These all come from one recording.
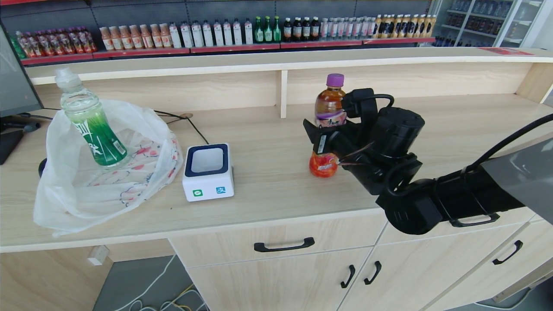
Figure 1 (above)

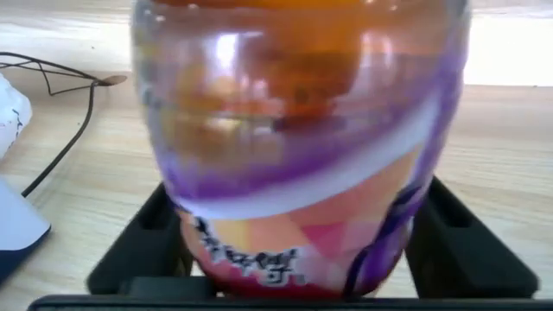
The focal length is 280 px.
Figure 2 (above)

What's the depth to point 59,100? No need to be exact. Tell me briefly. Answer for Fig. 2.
Roughly 44cm.
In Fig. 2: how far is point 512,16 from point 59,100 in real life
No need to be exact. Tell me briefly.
That's roughly 62cm.
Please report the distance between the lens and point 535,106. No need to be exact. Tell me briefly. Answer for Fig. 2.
About 33cm from the camera.
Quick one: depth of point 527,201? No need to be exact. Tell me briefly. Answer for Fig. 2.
Depth: 23cm.
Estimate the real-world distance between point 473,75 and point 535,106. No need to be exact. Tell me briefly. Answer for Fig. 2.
roughly 8cm
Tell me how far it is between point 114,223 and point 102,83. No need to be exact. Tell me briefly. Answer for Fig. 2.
About 33cm apart.
